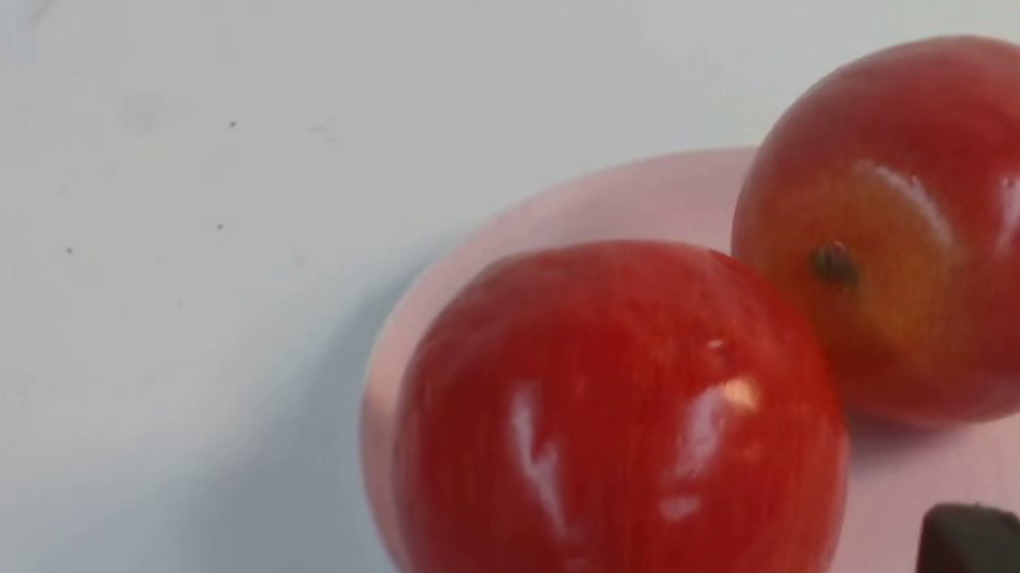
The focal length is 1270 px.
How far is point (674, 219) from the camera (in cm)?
33.7
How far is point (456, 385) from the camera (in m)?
0.203
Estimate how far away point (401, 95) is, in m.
0.401
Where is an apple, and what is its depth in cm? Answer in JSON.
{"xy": [620, 456], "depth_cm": 19.1}
